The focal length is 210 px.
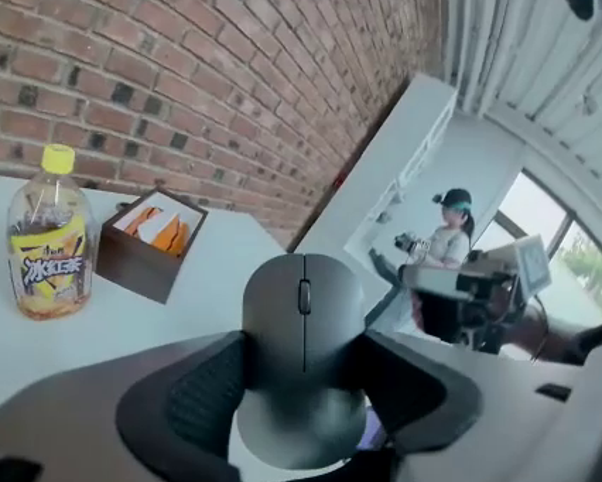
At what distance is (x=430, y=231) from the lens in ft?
6.734

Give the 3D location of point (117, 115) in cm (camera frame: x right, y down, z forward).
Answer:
(-39.9, -26.6, 33.0)

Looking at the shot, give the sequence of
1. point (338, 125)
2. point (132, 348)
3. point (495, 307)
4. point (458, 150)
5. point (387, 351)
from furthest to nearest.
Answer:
point (458, 150)
point (338, 125)
point (132, 348)
point (495, 307)
point (387, 351)

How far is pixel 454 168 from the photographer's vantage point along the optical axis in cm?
188.8

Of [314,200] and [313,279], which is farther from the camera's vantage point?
[314,200]

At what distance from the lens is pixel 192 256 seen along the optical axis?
43.8 cm

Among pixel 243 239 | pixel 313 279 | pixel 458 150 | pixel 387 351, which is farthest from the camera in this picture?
pixel 458 150

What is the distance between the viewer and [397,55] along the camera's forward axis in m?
0.829

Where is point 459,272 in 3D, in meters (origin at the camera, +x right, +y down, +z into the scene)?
(0.165, 0.034, 0.190)

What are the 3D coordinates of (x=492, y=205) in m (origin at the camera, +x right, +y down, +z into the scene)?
(1.995, -0.342, 1.745)

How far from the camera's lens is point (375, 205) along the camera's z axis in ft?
3.783

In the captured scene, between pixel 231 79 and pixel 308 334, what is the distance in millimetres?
624

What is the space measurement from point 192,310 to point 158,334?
3.03 inches

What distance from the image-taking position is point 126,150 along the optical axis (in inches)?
15.57

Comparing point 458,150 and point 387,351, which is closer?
point 387,351

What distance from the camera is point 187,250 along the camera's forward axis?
297mm

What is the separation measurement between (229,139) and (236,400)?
666 mm

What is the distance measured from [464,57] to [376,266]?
182.8cm

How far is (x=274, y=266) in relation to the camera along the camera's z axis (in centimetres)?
9.5

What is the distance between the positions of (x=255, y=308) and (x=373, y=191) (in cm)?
117.8

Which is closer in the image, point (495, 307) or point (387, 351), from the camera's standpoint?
point (387, 351)

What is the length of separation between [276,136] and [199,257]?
513 millimetres

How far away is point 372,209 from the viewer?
116.3cm
